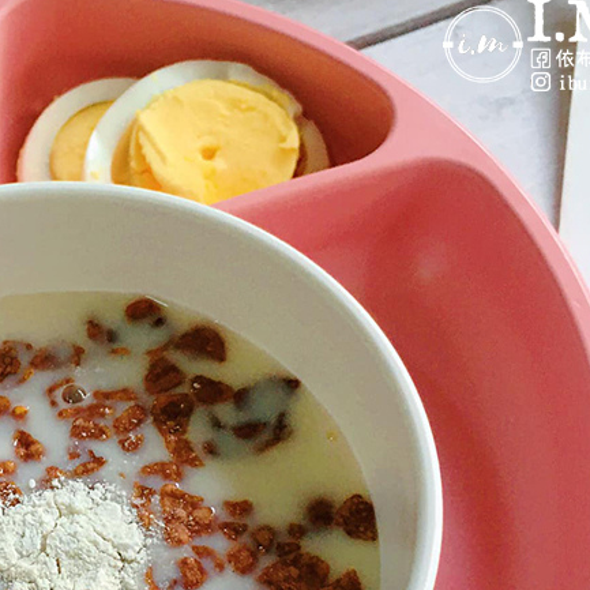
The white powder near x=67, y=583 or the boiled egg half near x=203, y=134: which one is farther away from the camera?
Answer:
the boiled egg half
